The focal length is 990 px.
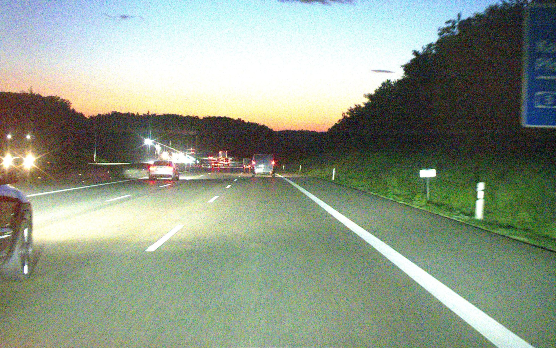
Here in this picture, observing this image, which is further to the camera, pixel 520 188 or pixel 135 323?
pixel 520 188

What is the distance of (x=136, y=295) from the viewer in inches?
434

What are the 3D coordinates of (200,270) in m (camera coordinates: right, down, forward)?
(-1.03, 1.35, 13.57)

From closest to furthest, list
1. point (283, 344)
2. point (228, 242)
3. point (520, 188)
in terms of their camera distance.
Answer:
point (283, 344) → point (228, 242) → point (520, 188)

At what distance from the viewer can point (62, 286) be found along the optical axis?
38.3ft

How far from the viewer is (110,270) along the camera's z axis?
13.4 metres

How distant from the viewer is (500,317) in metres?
9.83

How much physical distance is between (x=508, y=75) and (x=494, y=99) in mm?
1367

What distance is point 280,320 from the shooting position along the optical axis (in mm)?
9438

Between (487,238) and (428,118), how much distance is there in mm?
51614

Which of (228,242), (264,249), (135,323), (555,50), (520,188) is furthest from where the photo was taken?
(520,188)

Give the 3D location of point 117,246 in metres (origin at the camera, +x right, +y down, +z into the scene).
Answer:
(-2.69, 1.28, 16.81)

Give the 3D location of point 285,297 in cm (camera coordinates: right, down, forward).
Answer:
(10, 138, 1087)

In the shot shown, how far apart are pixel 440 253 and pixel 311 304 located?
6373mm

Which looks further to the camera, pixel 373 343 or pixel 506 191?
pixel 506 191

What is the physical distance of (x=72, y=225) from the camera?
21538mm

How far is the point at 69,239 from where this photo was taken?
17.9 m

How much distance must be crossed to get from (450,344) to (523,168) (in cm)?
3175

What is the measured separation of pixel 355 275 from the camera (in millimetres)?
13269

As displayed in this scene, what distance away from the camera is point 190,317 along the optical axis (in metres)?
9.54

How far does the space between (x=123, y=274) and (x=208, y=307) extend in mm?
3061

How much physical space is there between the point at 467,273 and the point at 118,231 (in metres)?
8.62

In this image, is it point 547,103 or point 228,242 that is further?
point 547,103
